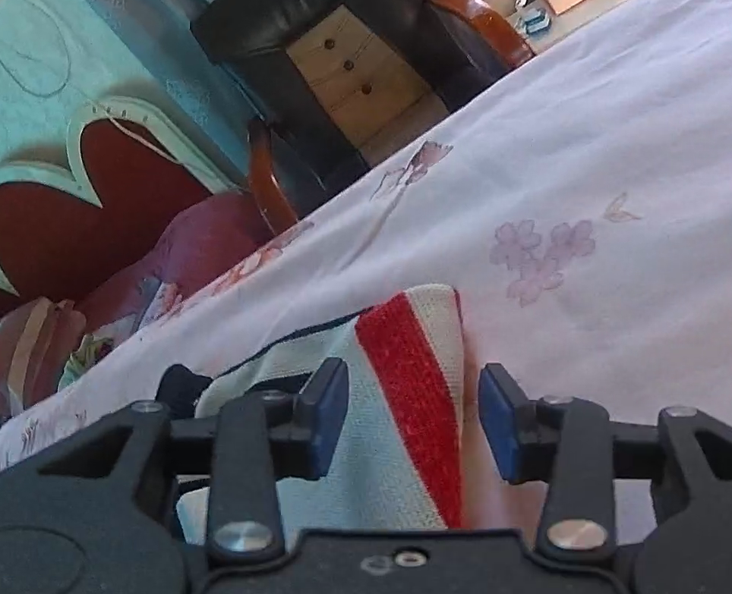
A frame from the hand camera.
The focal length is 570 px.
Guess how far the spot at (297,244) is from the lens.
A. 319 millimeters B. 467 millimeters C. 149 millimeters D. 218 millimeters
A.

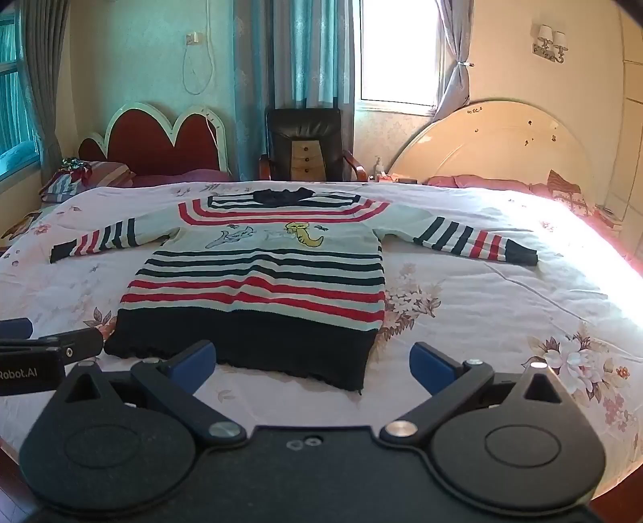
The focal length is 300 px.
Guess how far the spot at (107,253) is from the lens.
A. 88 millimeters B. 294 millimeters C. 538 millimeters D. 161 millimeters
C.

